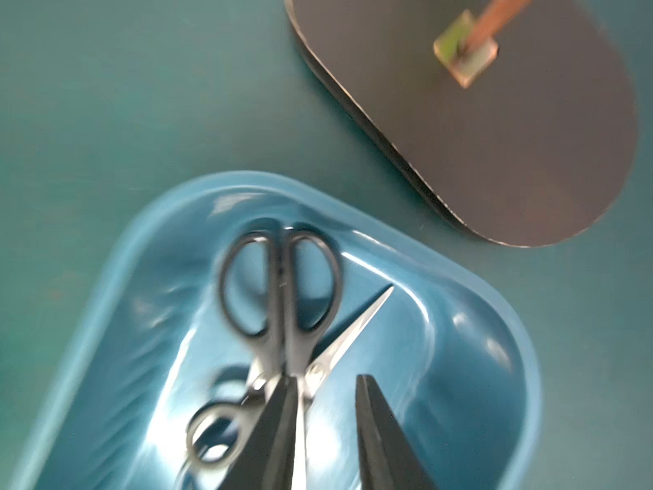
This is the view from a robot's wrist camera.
How long is a straight line from the fingertips to the steel blade @ [352, 330]? Reply in plain English.
Answer:
2.6 inches, roughly.
